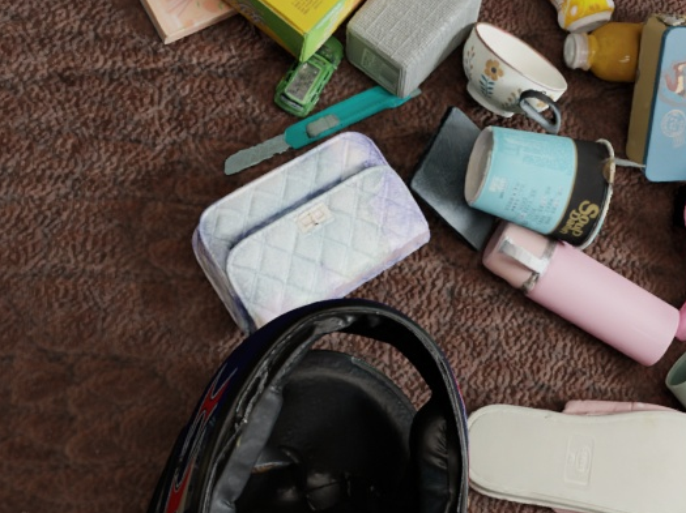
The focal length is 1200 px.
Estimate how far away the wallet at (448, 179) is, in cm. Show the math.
Opposite edges: (423, 153), (497, 223)
Actual size across the line of sight ≈ 10.1 cm
Apparent size = √((497 - 423)² + (223 - 153)²) = 102 px
Distance from the camera = focal length × actual size / apparent size = 1200 × 10.1 / 102 = 118.8 cm
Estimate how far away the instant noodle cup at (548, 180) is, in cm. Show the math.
Opposite edges: (466, 169), (611, 198)
Actual size across the line of sight ≈ 14.1 cm
Apparent size = √((611 - 466)² + (198 - 169)²) = 148 px
Distance from the camera = focal length × actual size / apparent size = 1200 × 14.1 / 148 = 114.3 cm
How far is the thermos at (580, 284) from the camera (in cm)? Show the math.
Opposite edges: (491, 236), (671, 344)
Actual size across the line of sight ≈ 20.6 cm
Apparent size = √((671 - 491)² + (344 - 236)²) = 210 px
Distance from the camera = focal length × actual size / apparent size = 1200 × 20.6 / 210 = 117.7 cm
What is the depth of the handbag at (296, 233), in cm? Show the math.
Opposite edges: (212, 287), (404, 182)
Actual size across the line of sight ≈ 20.2 cm
Apparent size = √((404 - 212)² + (287 - 182)²) = 219 px
Distance from the camera = focal length × actual size / apparent size = 1200 × 20.2 / 219 = 110.7 cm
